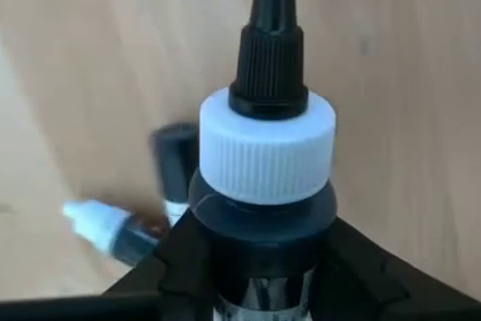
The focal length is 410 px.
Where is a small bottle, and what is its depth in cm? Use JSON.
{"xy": [125, 234], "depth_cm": 15.0}
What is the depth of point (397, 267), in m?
0.070
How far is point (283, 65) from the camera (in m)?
0.071
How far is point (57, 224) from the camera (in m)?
0.180
